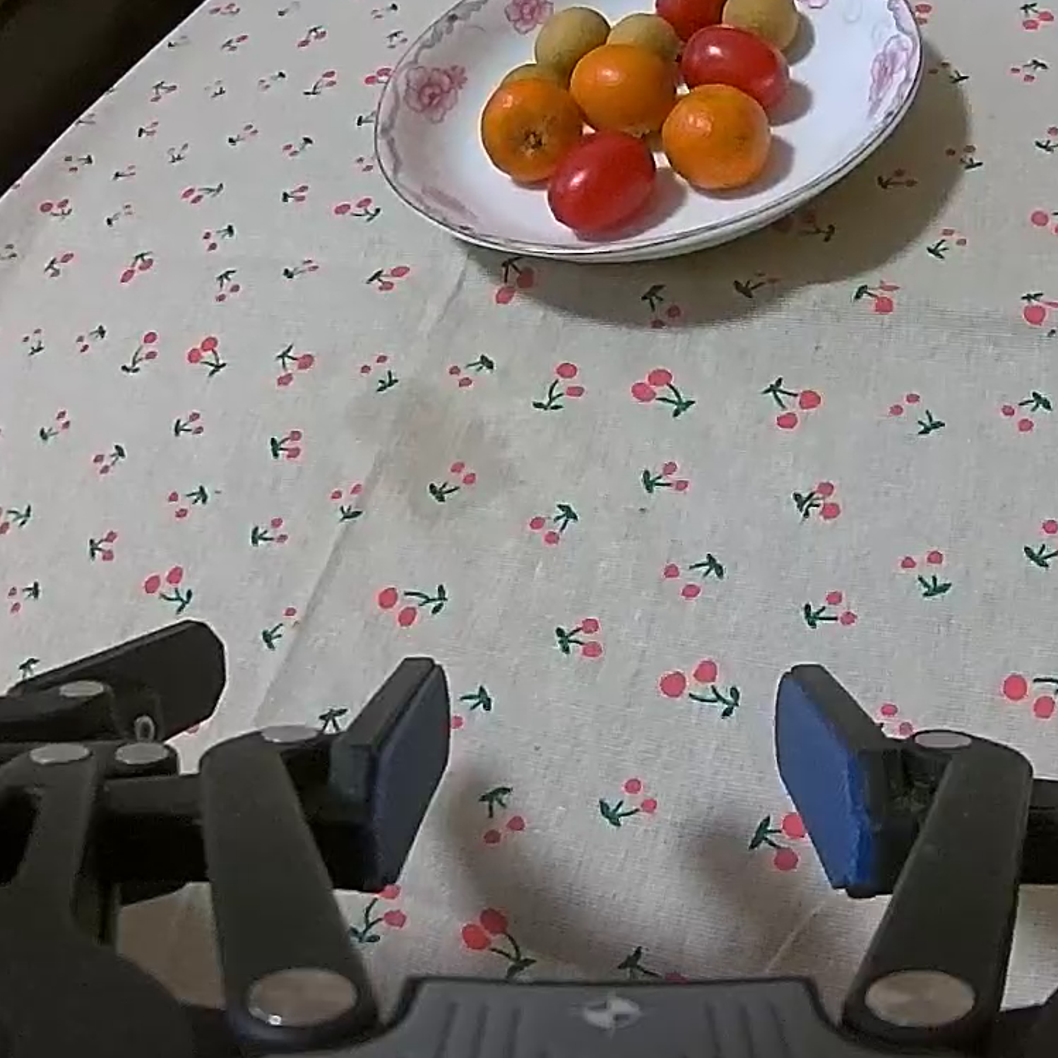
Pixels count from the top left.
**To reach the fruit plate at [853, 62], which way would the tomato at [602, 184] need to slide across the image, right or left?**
right

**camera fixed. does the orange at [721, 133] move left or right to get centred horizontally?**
left

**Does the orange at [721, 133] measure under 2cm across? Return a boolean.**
False

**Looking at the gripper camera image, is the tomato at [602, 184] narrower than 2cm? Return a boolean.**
False

